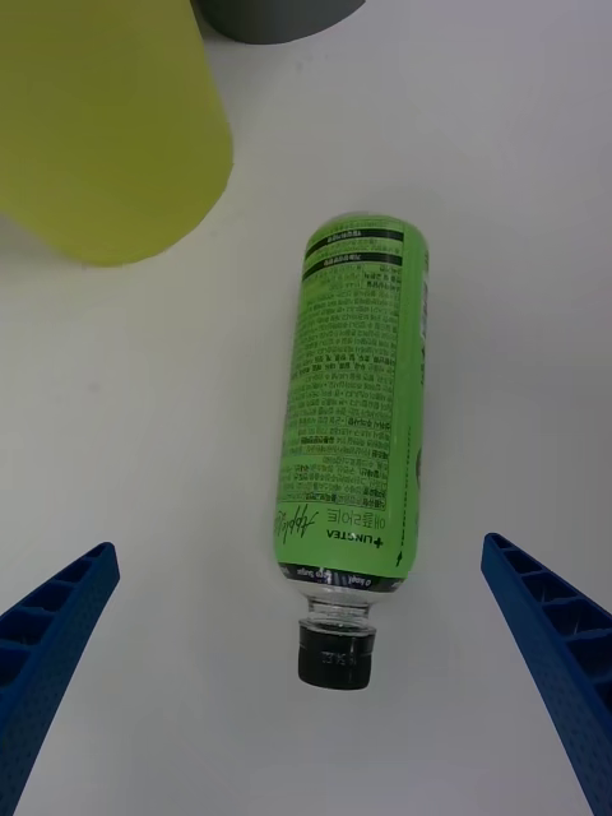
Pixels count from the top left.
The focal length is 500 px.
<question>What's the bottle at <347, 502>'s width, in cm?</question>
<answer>About 5.8 centimetres</answer>
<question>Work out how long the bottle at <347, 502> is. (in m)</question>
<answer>About 0.201 metres</answer>
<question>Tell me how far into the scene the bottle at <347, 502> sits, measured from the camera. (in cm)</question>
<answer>About 19.4 centimetres</answer>
